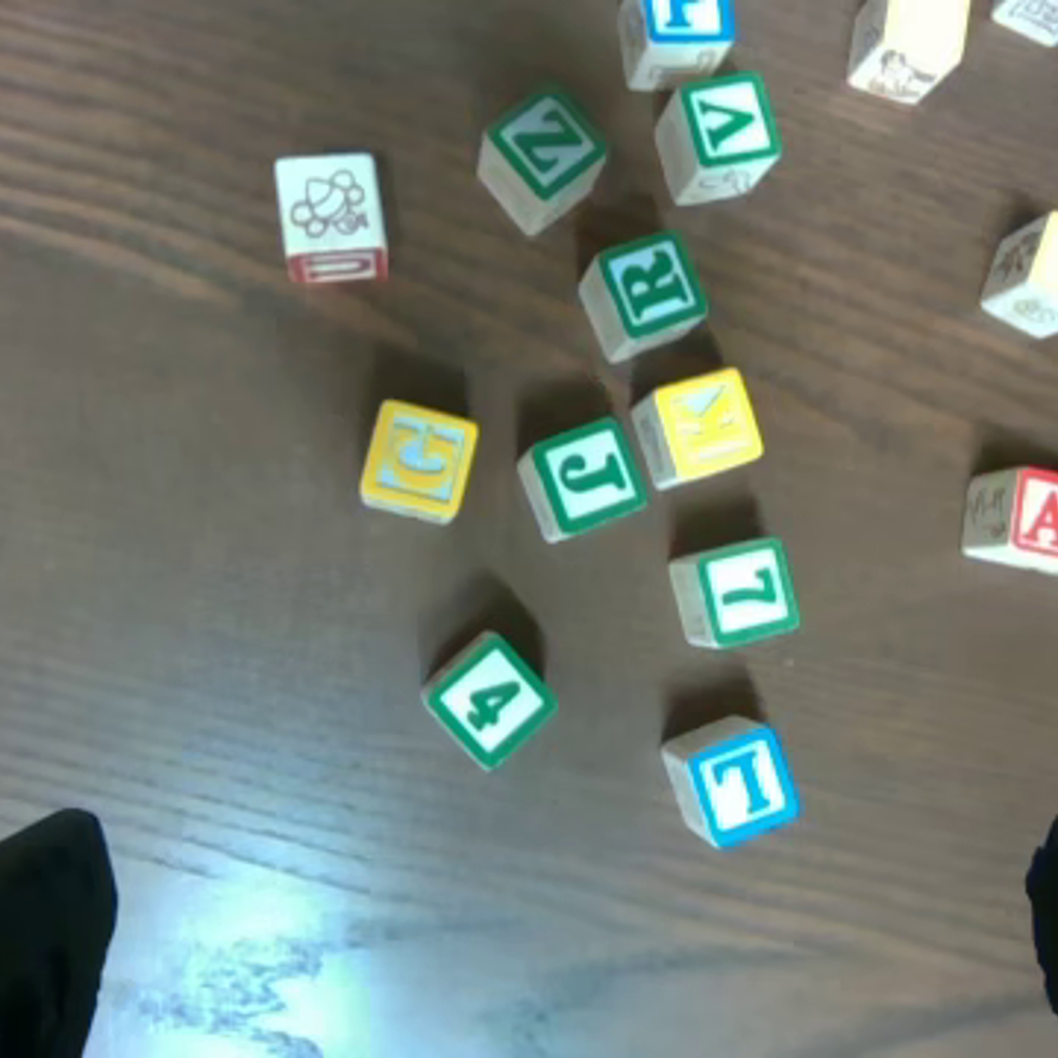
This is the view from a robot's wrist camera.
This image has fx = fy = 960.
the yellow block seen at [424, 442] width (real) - 1 in.
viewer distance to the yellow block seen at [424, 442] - 11 in.
